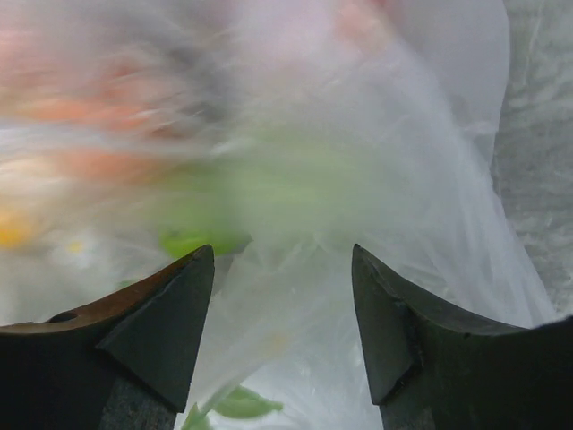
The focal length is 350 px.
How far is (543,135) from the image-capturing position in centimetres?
20.2

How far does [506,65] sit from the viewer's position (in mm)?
198

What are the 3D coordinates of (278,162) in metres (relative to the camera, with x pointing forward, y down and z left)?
(0.245, -0.035, 0.010)

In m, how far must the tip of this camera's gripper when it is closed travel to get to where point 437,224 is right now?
0.127

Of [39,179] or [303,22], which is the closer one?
[303,22]

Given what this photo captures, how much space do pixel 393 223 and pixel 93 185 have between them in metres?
0.214

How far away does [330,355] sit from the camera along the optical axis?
271mm

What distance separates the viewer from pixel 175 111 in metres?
0.246

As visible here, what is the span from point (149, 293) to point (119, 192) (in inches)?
7.28

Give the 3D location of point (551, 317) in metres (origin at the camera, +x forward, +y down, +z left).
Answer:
(0.226, 0.068, -0.168)

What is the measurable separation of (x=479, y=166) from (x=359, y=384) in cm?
18.2

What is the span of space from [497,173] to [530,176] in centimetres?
1.8

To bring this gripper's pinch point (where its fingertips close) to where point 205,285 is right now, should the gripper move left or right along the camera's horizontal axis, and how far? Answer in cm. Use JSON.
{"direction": "left", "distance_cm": 3.0}

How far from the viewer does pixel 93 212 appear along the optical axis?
0.842 ft

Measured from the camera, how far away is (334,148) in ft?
0.765

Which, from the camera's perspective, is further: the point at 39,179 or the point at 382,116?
the point at 39,179

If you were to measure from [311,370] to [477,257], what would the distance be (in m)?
0.151

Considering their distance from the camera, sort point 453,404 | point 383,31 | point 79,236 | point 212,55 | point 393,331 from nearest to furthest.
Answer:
1. point 453,404
2. point 393,331
3. point 383,31
4. point 212,55
5. point 79,236

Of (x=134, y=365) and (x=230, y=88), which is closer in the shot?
(x=134, y=365)

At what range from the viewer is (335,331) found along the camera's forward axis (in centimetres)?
26.5

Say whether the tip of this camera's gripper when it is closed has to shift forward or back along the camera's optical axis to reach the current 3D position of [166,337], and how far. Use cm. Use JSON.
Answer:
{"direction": "back", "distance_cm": 5.1}

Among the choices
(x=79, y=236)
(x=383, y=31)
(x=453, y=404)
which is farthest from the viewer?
(x=79, y=236)

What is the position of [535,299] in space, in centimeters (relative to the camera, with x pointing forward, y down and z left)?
(22.6, 5.6, -15.7)

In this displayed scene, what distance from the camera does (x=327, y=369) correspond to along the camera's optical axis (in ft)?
0.899

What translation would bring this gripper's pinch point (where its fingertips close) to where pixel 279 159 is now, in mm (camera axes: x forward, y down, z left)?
(95, -56, 4)

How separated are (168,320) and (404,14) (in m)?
0.207

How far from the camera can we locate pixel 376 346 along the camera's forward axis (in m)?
0.108
